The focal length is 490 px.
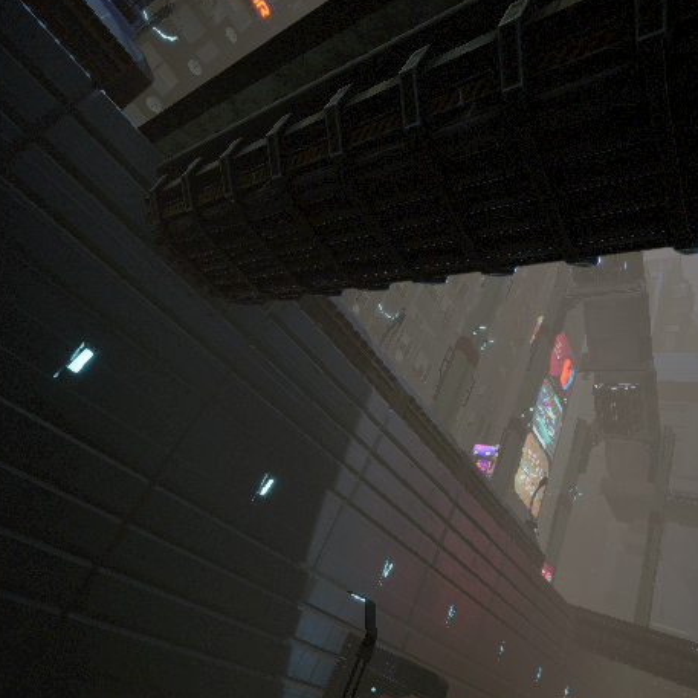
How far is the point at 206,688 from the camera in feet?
39.4

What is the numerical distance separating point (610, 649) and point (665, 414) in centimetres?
4572

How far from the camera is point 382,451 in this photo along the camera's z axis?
16.9 meters

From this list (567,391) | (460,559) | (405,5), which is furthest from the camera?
(567,391)

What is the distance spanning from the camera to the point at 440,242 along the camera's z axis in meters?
7.29

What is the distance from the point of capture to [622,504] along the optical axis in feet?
150

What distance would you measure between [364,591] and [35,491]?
1084 cm

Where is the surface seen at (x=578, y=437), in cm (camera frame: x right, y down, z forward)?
(2196, 852, 4437)

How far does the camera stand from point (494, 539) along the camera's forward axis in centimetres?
2267

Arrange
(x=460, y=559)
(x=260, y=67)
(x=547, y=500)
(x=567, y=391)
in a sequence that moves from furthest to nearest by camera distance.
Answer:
(x=547, y=500), (x=567, y=391), (x=460, y=559), (x=260, y=67)

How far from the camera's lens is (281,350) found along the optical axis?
1391 centimetres

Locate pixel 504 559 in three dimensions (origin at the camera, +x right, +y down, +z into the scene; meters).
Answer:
(7.89, 10.65, 23.46)

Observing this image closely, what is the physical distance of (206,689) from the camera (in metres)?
12.0

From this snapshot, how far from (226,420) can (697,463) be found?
216 ft

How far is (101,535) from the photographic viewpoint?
34.4 ft

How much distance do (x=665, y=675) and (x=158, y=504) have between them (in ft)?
107

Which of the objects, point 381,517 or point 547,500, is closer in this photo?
point 381,517

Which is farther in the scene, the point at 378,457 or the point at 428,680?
the point at 378,457

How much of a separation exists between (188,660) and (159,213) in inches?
404

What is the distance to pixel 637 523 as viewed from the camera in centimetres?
5717

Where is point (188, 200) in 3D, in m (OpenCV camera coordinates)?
(-3.00, -2.79, 9.82)

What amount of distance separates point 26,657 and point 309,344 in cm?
923

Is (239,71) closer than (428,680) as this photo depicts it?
Yes
